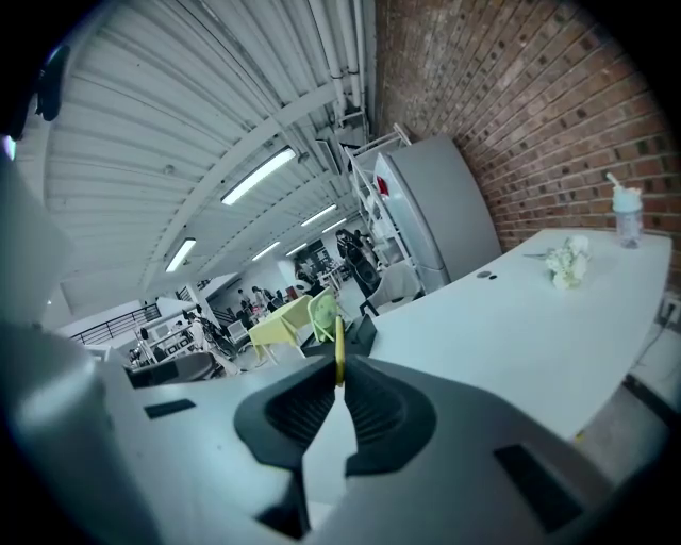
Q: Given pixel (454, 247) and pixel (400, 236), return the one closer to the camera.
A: pixel (454, 247)
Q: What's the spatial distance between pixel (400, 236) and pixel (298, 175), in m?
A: ~2.55 meters
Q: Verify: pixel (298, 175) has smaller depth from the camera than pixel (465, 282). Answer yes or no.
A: no
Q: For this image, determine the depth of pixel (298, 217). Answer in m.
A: ~4.07 meters
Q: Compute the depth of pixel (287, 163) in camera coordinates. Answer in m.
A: ~2.34 meters
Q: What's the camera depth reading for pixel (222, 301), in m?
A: ~4.31 meters
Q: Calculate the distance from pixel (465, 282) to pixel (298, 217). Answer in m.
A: ~4.22 meters
